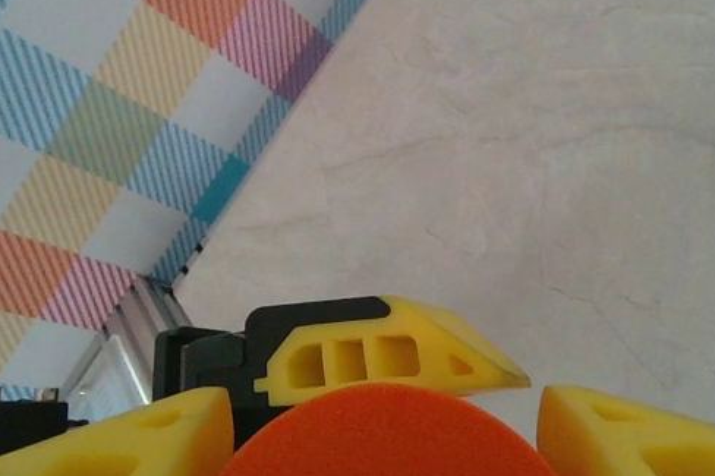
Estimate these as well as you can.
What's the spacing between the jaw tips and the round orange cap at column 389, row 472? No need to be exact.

2 cm.

